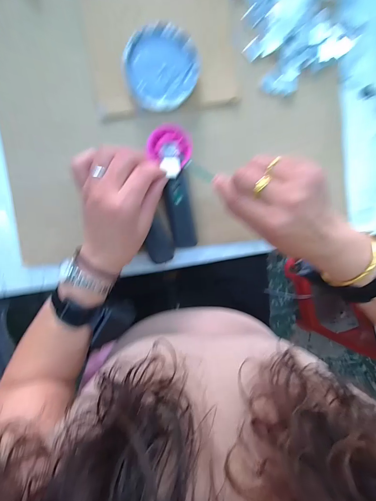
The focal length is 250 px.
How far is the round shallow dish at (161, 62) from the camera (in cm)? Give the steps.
Endpoints: (161, 22), (161, 112)
Physical span ≈ 12.6 cm
Span in the image = 112 - 22 = 90 px
Depth = focal length · physical span / span in the image = 250 · 12.6 / 90 = 35.0 cm
